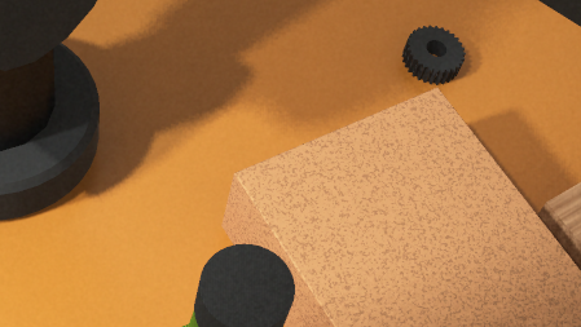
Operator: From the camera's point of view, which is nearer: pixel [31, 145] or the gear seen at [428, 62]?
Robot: pixel [31, 145]
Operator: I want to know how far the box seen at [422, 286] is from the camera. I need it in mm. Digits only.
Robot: 526
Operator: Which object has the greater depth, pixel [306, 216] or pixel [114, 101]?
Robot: pixel [114, 101]
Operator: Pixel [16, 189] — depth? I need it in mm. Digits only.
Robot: 547
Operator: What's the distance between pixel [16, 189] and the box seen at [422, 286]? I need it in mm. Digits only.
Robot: 221
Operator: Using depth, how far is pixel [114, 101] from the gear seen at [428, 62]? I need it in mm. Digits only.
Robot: 206
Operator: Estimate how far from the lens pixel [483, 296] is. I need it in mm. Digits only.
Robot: 529
